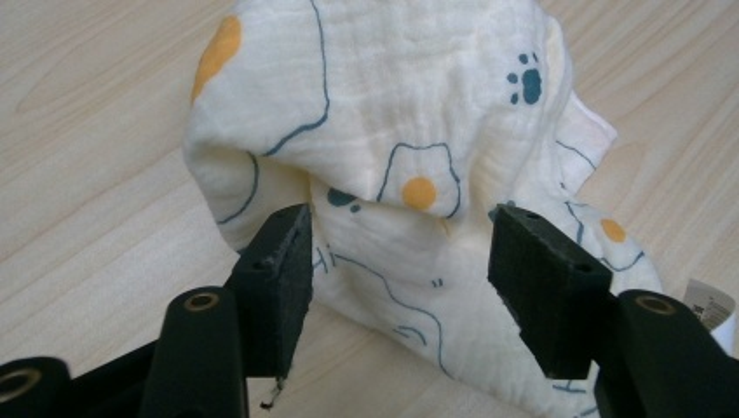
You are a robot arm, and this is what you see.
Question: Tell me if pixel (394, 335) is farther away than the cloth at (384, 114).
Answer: yes

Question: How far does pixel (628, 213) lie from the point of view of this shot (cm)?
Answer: around 16.6 cm

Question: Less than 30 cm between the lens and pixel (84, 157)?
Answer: yes

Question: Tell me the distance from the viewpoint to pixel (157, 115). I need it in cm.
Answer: around 16.2 cm

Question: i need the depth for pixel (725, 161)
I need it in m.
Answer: around 0.174 m

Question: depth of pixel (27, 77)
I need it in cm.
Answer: around 16.2 cm

